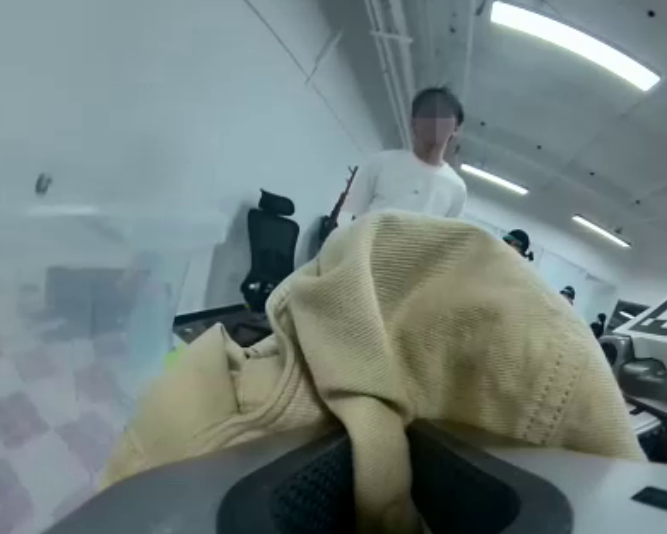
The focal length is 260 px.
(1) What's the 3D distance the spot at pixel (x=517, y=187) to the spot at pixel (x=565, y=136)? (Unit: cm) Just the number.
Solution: 109.0
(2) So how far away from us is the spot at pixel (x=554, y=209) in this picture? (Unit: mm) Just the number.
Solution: 3753
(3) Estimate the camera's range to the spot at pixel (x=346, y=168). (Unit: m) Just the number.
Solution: 3.324
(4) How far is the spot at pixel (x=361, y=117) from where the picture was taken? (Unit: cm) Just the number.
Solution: 303.4
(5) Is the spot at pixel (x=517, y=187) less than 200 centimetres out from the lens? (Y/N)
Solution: N
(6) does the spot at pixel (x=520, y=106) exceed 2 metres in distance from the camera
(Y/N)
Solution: Y
